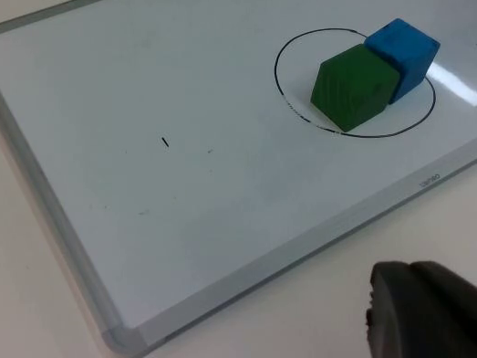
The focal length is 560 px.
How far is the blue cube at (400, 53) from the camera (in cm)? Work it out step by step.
True size ~ 6.6 cm
Edges: (384, 27), (420, 83)
Apparent size = sqrt((420 - 384)**2 + (83 - 27)**2) = 67 px
Depth = focal length * true size / apparent size = 560 * 6.6 / 67 = 55.2 cm
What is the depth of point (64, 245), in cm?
43.6
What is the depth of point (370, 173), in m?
0.483
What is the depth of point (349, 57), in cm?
50.1
